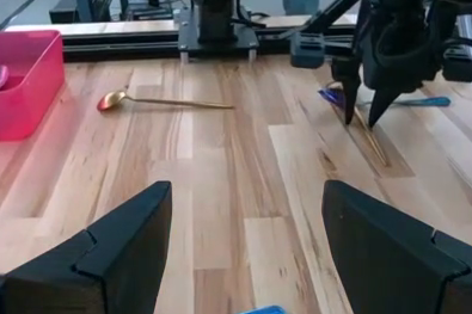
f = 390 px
If I add a logo on one half, which half makes it overlap the gold spoon near [115, 97], left or right?
Left
Is the gripper's horizontal pixel coordinate larger or smaller than the gold spoon near [115, 97]'s, when x is measured from the right edge of the camera image?
Smaller
